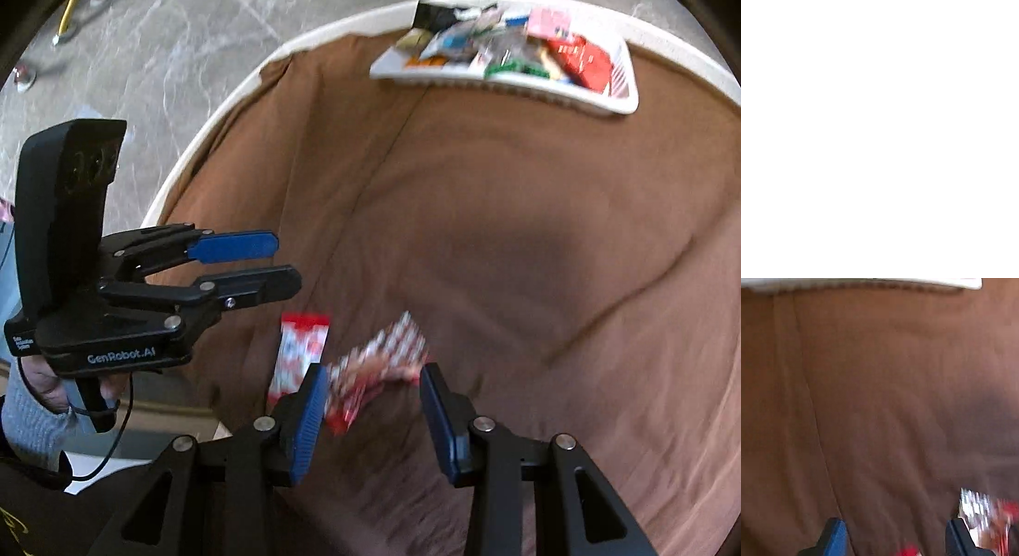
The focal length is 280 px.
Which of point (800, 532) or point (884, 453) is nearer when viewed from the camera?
point (800, 532)

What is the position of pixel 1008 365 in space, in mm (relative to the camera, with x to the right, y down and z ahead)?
(130, -56, 259)

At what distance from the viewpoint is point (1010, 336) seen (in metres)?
0.287

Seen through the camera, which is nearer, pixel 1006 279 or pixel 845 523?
pixel 845 523

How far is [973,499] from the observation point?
18.0 cm

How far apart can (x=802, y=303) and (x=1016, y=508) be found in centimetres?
26.5

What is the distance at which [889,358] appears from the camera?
9.16 inches

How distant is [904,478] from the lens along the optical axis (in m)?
0.181

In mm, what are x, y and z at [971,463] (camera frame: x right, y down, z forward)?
(68, 34, 195)

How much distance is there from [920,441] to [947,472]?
1.14 inches

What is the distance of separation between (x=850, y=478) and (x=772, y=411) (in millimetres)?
75

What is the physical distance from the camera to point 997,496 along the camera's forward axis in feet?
0.606

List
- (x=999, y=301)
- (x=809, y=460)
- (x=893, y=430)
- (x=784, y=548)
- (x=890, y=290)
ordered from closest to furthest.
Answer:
(x=784, y=548) < (x=809, y=460) < (x=893, y=430) < (x=890, y=290) < (x=999, y=301)

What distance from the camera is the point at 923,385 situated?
225 mm

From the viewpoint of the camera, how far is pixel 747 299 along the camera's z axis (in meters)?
0.248

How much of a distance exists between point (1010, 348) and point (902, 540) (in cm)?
23.2

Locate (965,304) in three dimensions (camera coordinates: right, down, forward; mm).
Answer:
(98, -136, 300)

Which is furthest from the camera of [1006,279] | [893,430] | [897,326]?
[1006,279]

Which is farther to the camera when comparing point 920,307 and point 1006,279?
point 1006,279

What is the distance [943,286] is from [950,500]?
0.841 feet

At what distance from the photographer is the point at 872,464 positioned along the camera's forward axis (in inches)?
7.22

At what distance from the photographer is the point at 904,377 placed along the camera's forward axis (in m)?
0.225

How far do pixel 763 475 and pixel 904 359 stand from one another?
0.478 ft
